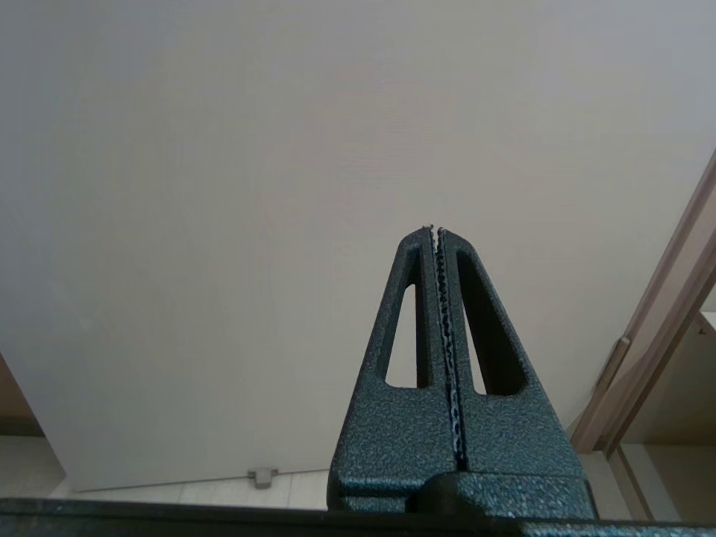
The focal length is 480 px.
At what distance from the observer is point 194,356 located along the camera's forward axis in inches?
25.98

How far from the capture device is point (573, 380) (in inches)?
31.29

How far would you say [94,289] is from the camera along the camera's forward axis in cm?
57.3

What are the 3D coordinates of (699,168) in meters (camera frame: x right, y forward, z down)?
(0.404, 0.537, -0.118)

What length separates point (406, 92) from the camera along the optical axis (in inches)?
18.02

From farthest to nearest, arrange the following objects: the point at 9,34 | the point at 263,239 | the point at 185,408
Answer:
the point at 185,408, the point at 263,239, the point at 9,34

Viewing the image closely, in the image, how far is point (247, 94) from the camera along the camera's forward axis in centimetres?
44.9

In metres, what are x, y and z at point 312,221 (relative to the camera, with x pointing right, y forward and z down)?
(-0.051, 0.541, -0.052)

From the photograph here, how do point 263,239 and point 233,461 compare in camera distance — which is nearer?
point 263,239

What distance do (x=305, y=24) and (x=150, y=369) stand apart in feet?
1.616

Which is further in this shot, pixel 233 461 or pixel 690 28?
pixel 233 461

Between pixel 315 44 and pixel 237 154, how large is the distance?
132mm

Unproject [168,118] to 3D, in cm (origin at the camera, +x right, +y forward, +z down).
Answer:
(-17.8, 45.8, -14.1)

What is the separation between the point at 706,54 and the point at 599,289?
31.5 cm

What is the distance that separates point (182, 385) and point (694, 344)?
2.596 feet

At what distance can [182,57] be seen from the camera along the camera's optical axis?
42.6 cm

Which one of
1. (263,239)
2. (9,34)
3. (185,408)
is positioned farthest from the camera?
(185,408)

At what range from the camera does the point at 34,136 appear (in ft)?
1.503

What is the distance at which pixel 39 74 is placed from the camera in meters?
0.425

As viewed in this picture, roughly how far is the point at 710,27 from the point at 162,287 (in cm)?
64.4

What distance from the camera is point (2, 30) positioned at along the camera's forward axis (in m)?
0.404

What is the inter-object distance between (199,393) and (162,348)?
0.342ft

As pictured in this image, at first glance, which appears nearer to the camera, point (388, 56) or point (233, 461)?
point (388, 56)
